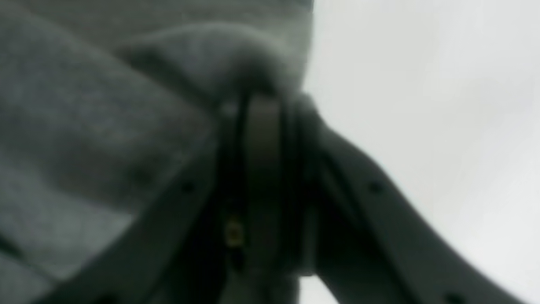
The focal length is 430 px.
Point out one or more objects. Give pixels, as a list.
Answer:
- T-shirt [14,97]

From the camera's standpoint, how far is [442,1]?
0.235m

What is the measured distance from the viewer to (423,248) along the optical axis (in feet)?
0.220

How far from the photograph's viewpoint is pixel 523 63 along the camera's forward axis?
9.64 inches

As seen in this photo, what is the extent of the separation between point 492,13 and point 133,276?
249 millimetres

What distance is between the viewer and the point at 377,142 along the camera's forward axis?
0.775 ft

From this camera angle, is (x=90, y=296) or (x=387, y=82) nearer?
(x=90, y=296)

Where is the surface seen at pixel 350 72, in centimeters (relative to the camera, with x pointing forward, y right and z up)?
(23.4, 4.4, 4.3)

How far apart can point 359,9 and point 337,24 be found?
0.048 feet

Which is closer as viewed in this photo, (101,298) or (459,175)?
(101,298)

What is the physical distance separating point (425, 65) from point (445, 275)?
0.647 feet

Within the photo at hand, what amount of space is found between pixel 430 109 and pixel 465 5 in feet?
0.202

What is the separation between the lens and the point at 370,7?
232mm

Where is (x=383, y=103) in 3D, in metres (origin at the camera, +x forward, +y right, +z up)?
(0.236, 0.063, 0.027)

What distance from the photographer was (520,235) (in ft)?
0.812

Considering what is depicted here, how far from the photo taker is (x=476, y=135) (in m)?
0.242

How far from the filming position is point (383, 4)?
9.14 inches
